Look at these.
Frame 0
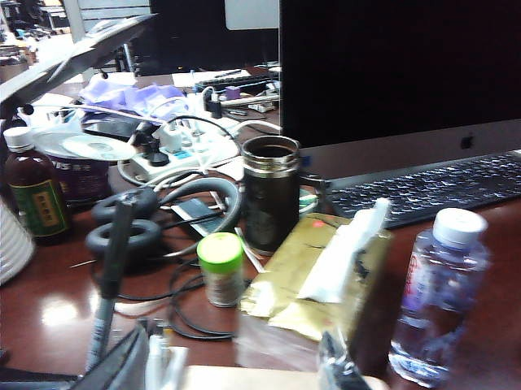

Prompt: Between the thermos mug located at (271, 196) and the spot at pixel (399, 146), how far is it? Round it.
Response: 24cm

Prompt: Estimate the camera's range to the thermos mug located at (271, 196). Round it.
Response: 48cm

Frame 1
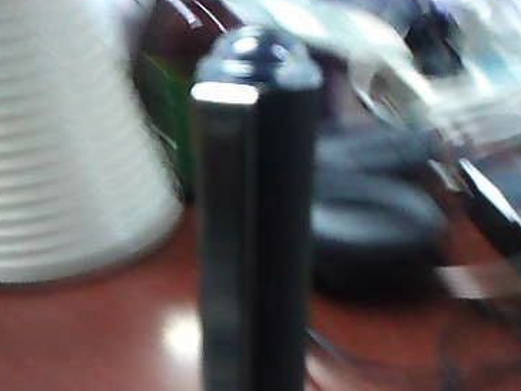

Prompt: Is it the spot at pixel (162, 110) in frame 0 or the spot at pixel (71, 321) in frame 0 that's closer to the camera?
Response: the spot at pixel (71, 321) in frame 0

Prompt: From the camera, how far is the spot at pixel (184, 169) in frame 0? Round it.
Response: 72cm

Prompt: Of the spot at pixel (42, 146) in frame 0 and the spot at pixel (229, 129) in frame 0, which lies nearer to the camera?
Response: the spot at pixel (42, 146) in frame 0

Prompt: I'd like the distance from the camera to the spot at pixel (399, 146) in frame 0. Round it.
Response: 59cm

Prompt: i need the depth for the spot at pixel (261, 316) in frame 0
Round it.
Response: 33cm

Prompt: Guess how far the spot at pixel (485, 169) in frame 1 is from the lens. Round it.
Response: 43cm

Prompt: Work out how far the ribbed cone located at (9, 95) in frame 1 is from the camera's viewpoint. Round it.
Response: 38cm

